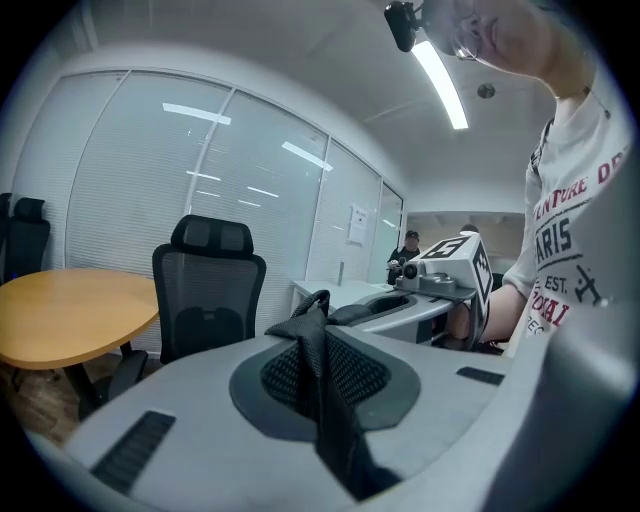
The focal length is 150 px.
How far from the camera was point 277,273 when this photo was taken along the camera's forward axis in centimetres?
127.4

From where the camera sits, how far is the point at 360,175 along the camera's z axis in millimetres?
1793

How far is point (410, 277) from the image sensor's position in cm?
16.3

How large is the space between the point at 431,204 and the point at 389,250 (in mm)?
1292

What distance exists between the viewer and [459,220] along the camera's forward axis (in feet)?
7.373

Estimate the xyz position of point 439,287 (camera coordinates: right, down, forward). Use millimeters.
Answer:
(121, 34, 128)

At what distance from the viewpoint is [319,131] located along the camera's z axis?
4.454 ft

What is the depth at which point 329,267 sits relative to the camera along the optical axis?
1610 millimetres

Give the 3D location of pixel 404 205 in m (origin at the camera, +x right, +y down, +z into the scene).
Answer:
(1.667, -0.964, 2.680)

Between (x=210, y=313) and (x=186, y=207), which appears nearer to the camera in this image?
(x=210, y=313)

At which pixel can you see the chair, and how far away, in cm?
(206, 291), 57.2 cm

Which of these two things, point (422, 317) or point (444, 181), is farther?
point (444, 181)

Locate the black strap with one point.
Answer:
[322,395]

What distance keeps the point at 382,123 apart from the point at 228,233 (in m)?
2.878

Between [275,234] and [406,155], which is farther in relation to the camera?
[406,155]

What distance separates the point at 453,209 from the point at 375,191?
1.607 m

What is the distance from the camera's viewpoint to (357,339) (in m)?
0.082

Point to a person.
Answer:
(409, 250)

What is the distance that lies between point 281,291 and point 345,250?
86.4cm

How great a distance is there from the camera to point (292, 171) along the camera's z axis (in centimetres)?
124.8
